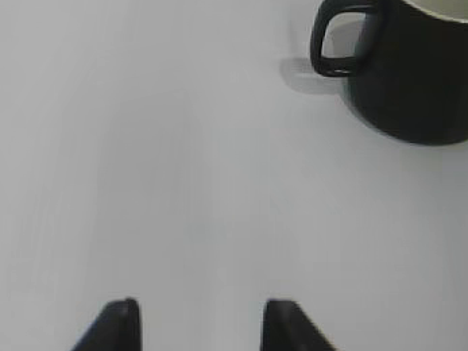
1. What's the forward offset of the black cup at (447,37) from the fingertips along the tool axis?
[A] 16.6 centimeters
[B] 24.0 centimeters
[B] 24.0 centimeters
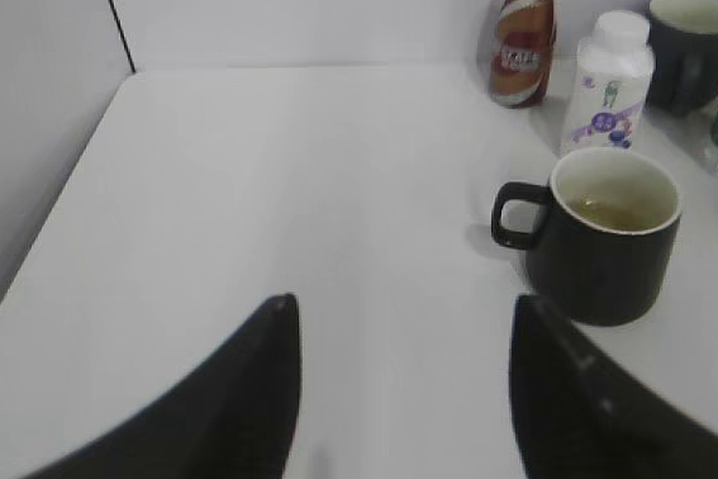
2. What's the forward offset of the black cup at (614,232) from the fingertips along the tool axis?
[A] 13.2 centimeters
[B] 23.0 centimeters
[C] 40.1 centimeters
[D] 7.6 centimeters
[B] 23.0 centimeters
